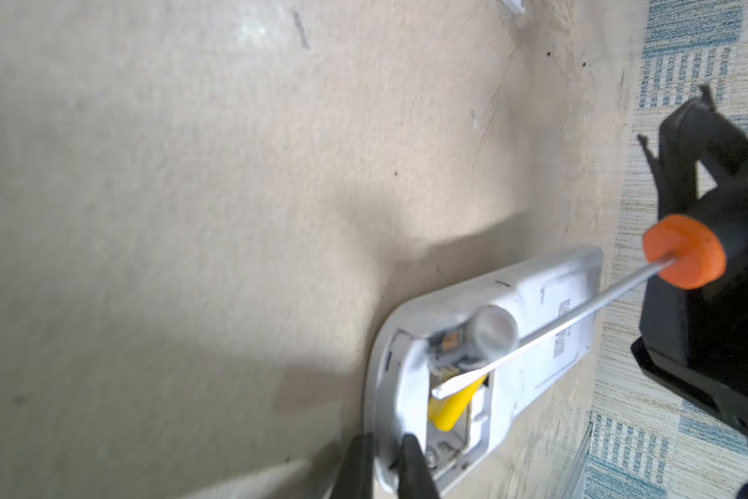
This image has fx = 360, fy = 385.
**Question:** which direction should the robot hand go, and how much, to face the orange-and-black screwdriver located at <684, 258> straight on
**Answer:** 0.083 metres right and 0.042 metres up.

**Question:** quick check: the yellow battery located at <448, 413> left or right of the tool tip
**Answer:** Right.

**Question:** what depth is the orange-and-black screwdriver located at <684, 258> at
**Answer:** Around 0.097 metres.

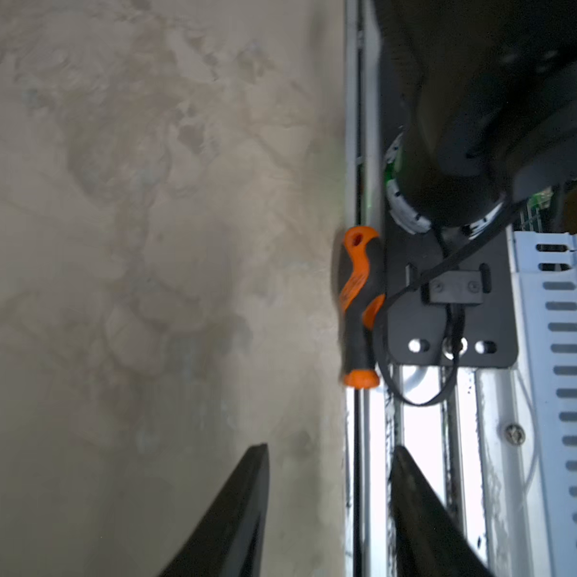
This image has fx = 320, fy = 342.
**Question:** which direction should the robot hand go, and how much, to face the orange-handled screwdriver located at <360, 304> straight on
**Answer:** 0.020 metres right and 0.000 metres up.

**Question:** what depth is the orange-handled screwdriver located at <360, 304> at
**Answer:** Around 0.170 metres.

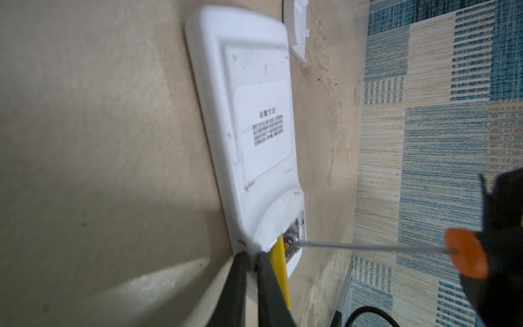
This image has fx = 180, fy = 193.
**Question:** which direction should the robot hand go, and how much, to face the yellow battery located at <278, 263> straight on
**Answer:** 0.015 metres right and 0.003 metres down.

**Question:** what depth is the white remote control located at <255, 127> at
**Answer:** Around 0.085 metres.

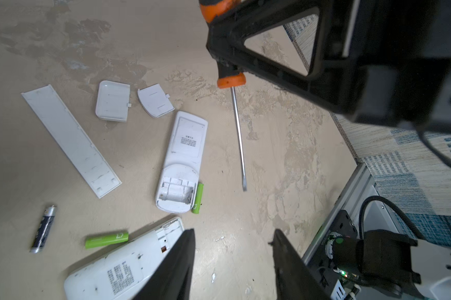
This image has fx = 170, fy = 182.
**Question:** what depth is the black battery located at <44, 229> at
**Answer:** Around 0.186 metres.

